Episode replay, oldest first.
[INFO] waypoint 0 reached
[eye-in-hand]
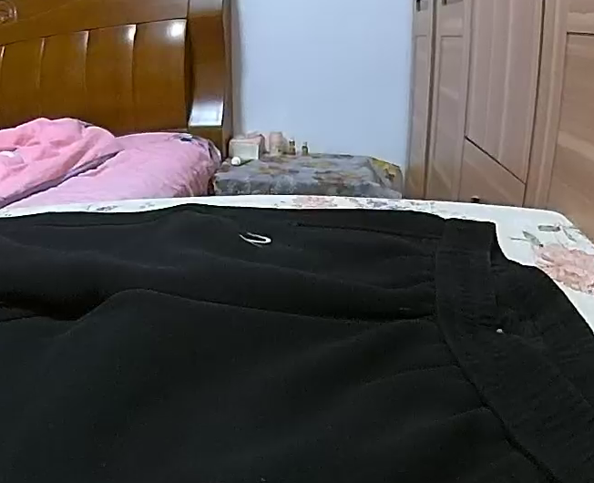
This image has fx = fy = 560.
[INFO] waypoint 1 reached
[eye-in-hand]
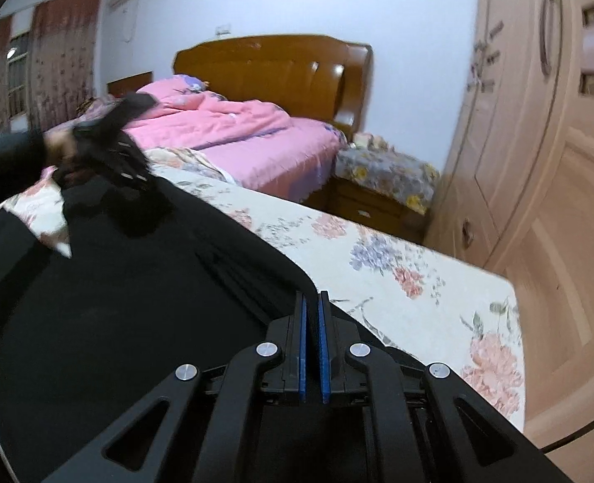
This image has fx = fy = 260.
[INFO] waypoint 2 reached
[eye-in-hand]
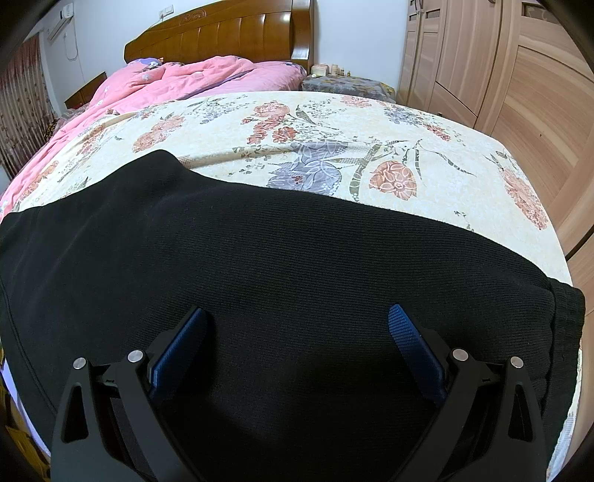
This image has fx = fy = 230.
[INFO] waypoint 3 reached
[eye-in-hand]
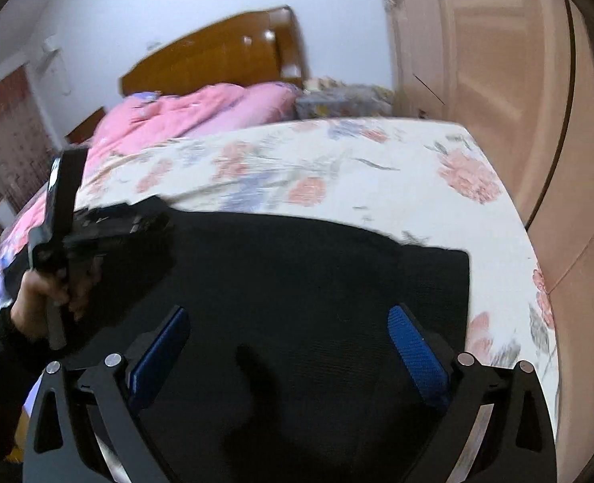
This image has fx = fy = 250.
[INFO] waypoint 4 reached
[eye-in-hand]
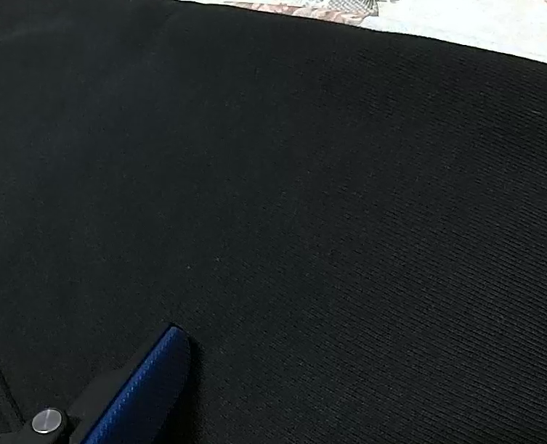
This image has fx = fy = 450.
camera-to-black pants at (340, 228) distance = 13 centimetres
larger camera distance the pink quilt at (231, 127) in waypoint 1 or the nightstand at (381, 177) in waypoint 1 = The nightstand
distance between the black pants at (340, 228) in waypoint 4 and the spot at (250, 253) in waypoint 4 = 3 centimetres
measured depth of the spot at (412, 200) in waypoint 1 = 120 centimetres
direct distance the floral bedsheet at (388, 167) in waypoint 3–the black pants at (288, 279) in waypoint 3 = 21 centimetres
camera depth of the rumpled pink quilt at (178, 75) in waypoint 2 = 93 centimetres
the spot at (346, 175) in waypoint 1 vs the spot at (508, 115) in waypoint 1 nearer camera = The spot at (508, 115) in waypoint 1
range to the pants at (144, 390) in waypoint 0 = 30 centimetres
